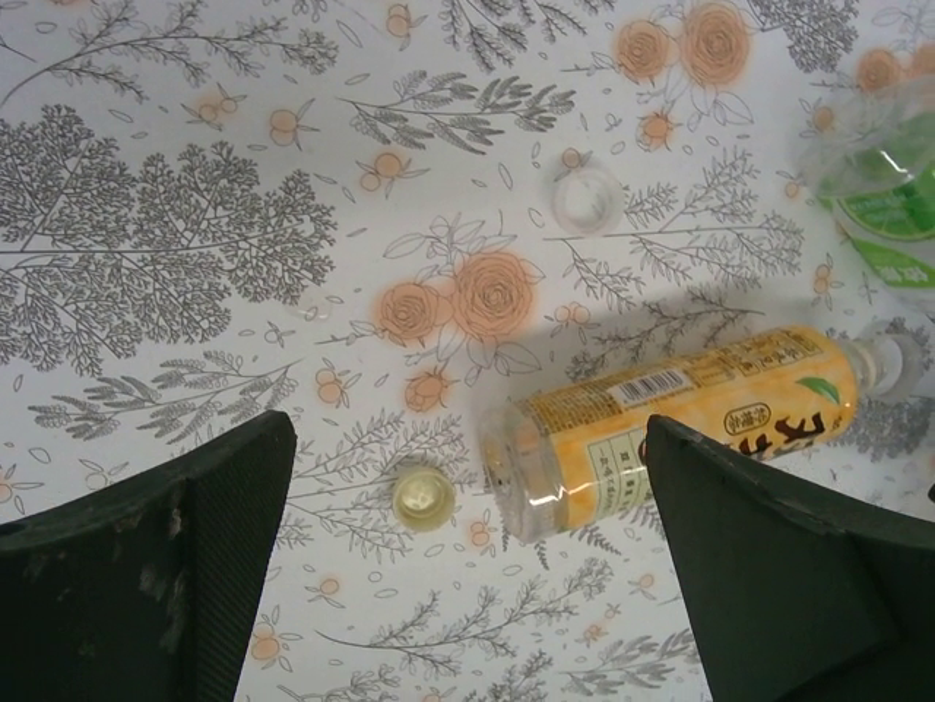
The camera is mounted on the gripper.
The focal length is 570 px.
Input: If you rotated this photo by 180 degrees, would the green label at pixel <903, 271> be the lower of the two, compared with the yellow label at pixel <775, 394>?
Output: yes
Input: Turning the image 90 degrees clockwise, in which half would the yellow label at pixel <775, 394> land, bottom or top?
Output: bottom
